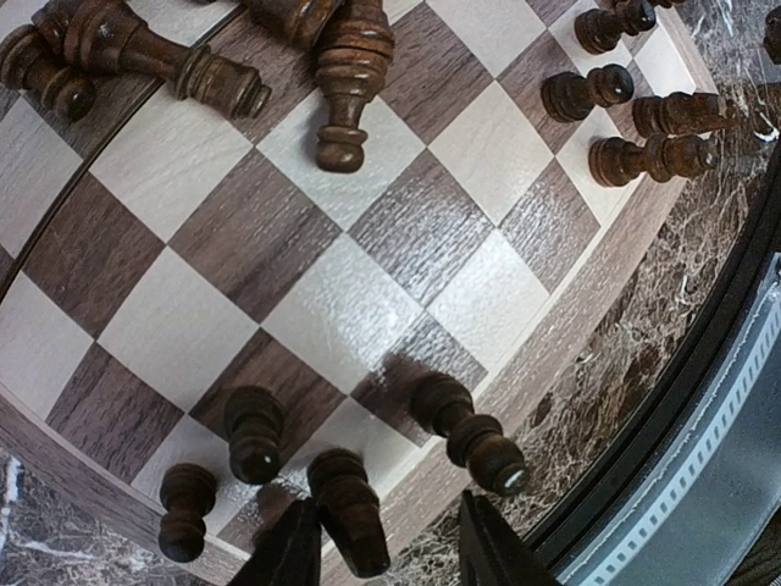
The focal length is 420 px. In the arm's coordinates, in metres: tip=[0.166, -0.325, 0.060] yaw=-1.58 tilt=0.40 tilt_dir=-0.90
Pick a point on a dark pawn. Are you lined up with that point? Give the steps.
Dark pawn: at (441, 405)
Spot straight below the gripper: (364, 469)
Error right in the picture ≈ 0.018 m
Error up in the picture ≈ 0.023 m
Picture right, in the arm's axes = (cos(yaw), sin(yaw)) = (cos(-1.58), sin(-1.58)) = (-0.009, -1.000)
Picture up, in the arm's axes = (-sin(yaw), cos(yaw)) = (1.000, -0.009)
Move = error right × picture right + error up × picture up = 0.018 × (-0.009, -1.000) + 0.023 × (1.000, -0.009) = (0.023, -0.018) m
New position = tip + move = (0.166, -0.325) + (0.023, -0.018) = (0.189, -0.343) m
Distance to move = √(0.023² + (-0.018)²) = 0.029 m
Lined up (within 0.02 m)? 0.029 ≥ 0.02, so no
